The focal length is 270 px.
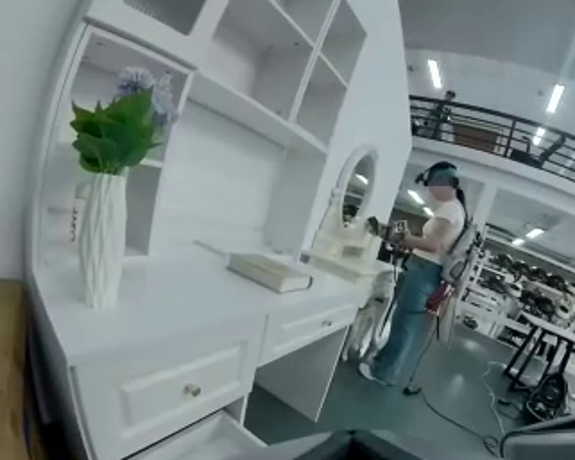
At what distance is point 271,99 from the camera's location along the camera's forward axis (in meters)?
1.046

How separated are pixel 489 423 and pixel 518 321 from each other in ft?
10.288

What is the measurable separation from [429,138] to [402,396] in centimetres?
401.5

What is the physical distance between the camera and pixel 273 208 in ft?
4.523

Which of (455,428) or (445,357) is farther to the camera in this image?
(445,357)

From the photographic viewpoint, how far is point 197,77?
0.726m

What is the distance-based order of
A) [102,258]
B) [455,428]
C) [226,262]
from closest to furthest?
[102,258] < [226,262] < [455,428]

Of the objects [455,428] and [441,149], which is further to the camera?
[441,149]

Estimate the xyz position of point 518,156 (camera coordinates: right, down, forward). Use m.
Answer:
(3.416, -1.364, 3.349)

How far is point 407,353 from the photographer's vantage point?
1.560m

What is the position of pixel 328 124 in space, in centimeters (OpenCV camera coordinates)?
(17.1, -48.0, 123.0)

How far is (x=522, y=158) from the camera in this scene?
331.5 cm

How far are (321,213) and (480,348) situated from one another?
282.7 centimetres

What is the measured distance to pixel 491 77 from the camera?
11.916ft

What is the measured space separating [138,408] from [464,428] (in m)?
1.812

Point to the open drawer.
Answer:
(167, 451)

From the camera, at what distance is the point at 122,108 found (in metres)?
0.348

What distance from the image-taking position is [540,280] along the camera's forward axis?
296.9 centimetres
